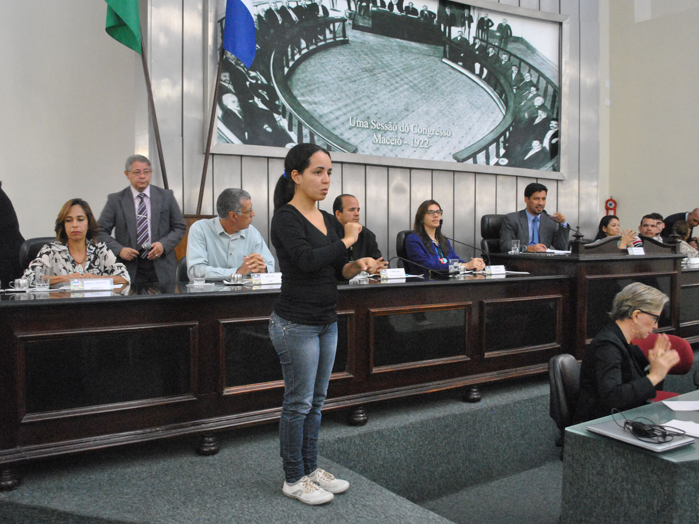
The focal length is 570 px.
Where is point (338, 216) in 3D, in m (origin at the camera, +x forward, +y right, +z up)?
(3.78, -0.07, 0.30)

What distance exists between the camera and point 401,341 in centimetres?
281

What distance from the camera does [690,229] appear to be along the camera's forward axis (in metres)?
5.73

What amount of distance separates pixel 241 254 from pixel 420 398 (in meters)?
1.22

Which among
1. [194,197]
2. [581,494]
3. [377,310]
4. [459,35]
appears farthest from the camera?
[459,35]

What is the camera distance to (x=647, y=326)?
2.28 meters

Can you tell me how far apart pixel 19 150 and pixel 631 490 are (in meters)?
4.25

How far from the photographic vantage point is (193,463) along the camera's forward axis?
2.15m

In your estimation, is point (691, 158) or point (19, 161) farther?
point (691, 158)

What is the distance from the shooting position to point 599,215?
22.3 feet

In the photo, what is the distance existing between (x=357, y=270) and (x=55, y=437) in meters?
1.23

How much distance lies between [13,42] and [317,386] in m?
3.77

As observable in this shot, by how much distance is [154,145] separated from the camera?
3.78 m

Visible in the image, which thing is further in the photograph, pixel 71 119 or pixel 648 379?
pixel 71 119

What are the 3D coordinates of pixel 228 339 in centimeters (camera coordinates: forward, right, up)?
(233, -50, -32)

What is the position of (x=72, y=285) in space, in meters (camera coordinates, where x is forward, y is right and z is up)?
(2.26, -1.11, -0.10)

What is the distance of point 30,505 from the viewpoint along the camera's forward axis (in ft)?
5.94

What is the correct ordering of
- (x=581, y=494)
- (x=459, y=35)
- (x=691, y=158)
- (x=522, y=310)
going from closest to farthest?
(x=581, y=494) → (x=522, y=310) → (x=459, y=35) → (x=691, y=158)

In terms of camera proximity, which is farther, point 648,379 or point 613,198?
point 613,198

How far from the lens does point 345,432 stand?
2.54m

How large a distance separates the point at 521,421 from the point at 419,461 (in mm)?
721

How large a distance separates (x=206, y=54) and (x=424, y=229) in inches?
76.4

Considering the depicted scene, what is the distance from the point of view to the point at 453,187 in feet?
17.0
